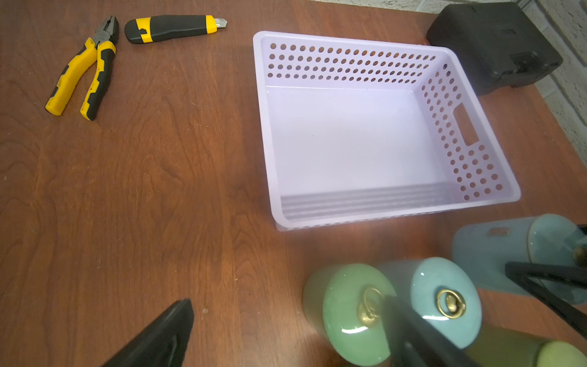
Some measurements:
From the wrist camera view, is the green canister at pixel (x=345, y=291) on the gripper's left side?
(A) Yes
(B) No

(B) No

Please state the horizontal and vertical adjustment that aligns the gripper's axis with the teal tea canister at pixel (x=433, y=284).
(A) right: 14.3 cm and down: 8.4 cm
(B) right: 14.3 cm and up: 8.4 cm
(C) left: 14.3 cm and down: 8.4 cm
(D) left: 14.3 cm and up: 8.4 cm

(A) right: 14.3 cm and down: 8.4 cm

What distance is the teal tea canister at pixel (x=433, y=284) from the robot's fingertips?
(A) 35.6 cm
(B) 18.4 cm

(B) 18.4 cm

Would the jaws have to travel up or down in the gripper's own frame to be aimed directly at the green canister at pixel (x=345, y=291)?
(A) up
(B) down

(B) down

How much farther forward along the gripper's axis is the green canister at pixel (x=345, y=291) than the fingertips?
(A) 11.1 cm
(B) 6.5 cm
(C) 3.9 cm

(B) 6.5 cm

